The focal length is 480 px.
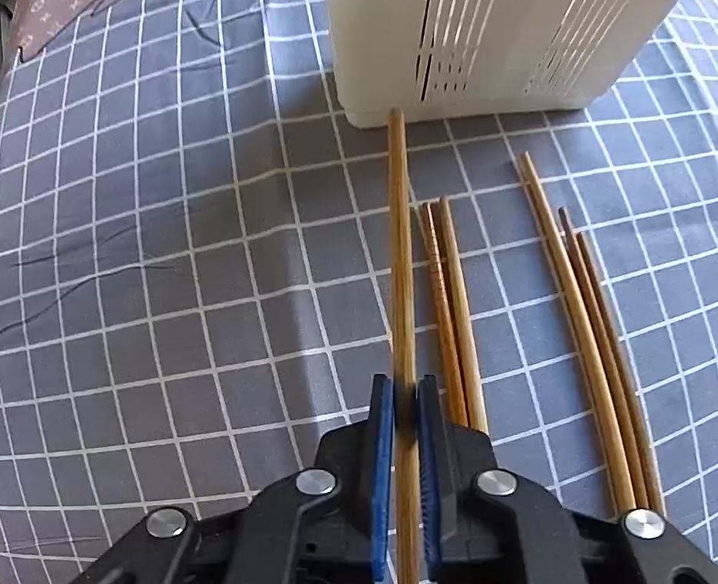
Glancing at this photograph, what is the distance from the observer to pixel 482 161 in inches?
8.38

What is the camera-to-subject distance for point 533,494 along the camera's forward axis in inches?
2.95

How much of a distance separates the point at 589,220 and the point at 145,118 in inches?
9.16

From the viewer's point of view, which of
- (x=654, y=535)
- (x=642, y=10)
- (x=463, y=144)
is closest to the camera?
(x=654, y=535)

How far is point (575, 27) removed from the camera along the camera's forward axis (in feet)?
0.480

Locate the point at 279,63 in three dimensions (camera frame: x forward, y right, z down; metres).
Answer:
(0.227, -0.043, -0.119)

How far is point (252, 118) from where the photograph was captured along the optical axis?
0.723ft

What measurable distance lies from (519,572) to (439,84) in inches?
7.01

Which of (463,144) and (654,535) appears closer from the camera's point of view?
(654,535)

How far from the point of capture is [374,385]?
0.115 m

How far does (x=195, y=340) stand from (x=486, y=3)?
0.578 feet

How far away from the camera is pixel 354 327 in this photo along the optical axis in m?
0.200

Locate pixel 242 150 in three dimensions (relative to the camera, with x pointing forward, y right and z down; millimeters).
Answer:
(217, -57, -67)

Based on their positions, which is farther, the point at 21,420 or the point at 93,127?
the point at 93,127

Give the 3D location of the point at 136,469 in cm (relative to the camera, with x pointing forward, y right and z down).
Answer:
(18.9, -10.3, 8.1)

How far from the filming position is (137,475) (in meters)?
0.189

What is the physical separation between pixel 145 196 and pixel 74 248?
4.7 cm

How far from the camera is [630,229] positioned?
20.5cm

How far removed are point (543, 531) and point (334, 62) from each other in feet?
0.565

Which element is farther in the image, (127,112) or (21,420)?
(127,112)

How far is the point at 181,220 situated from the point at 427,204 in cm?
11.4

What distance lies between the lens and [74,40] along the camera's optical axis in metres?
0.240

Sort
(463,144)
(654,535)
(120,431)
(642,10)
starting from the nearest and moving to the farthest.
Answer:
(654,535), (642,10), (120,431), (463,144)
